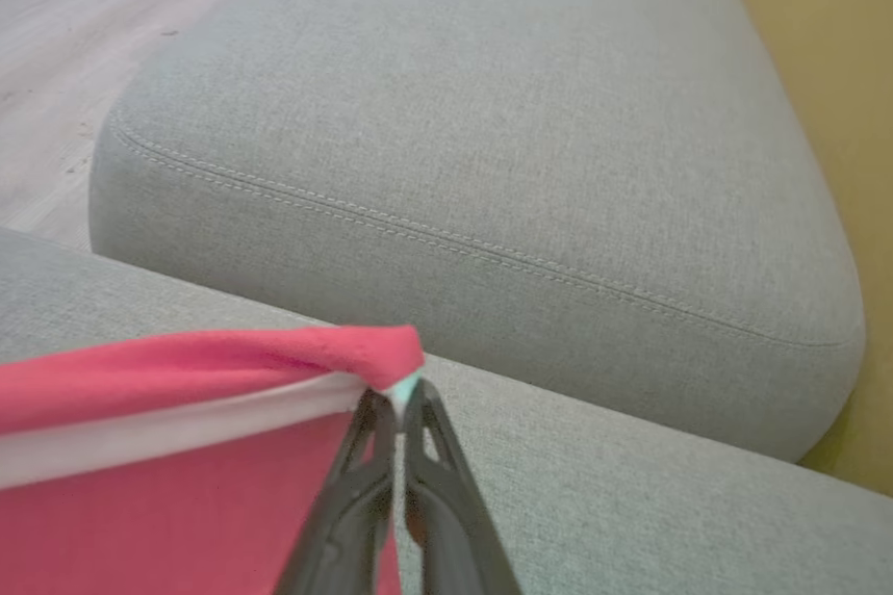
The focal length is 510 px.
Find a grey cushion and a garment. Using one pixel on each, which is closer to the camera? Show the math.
Grey cushion: pixel (459, 140), depth ~ 32.9 cm
Garment: pixel (71, 567), depth ~ 15.8 cm
Depths: 15.8 < 32.9
Closer to the camera: garment
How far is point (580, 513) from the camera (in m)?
0.180
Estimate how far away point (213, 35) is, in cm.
37.5
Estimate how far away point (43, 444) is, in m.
0.163
